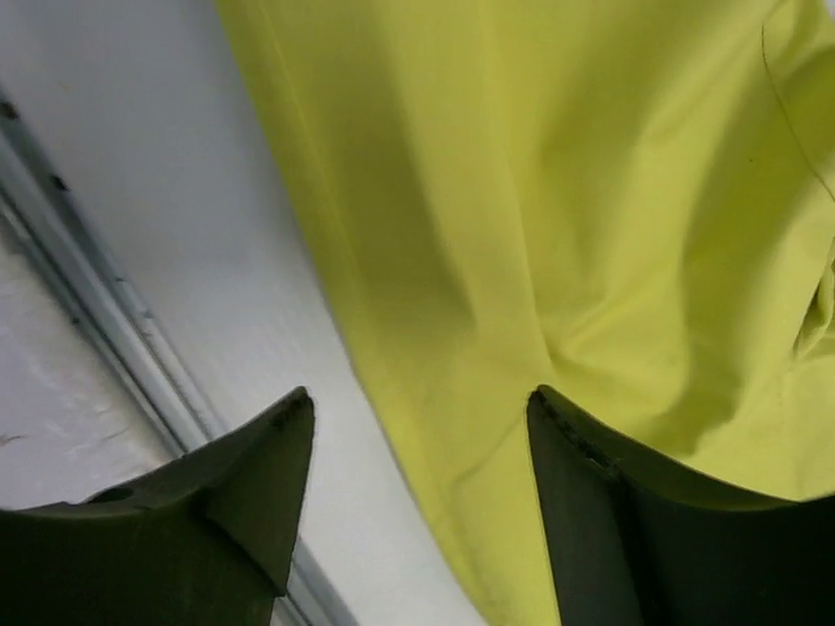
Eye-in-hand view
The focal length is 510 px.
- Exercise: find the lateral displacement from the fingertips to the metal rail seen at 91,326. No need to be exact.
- From here, 11 centimetres left.
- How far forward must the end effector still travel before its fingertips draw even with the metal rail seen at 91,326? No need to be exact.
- Estimated 3 centimetres.
